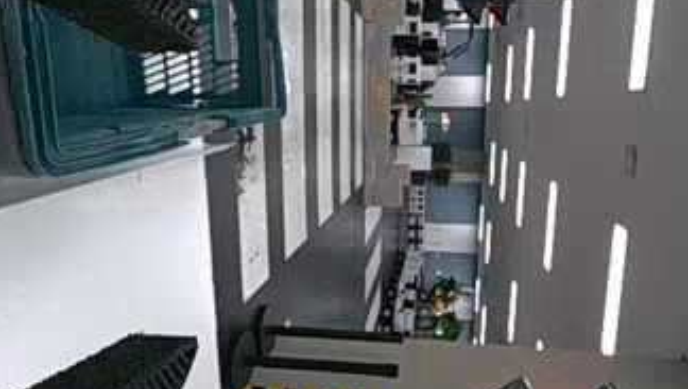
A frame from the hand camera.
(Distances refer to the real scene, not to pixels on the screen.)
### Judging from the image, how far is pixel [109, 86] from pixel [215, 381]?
About 45 cm.

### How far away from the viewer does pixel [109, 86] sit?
About 45 cm.

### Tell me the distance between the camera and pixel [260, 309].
About 289 cm.

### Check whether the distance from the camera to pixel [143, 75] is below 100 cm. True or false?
True.

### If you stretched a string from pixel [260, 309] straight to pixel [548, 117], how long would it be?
About 537 cm.

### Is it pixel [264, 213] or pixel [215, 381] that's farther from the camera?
Pixel [264, 213].

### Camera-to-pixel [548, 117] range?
About 653 cm.

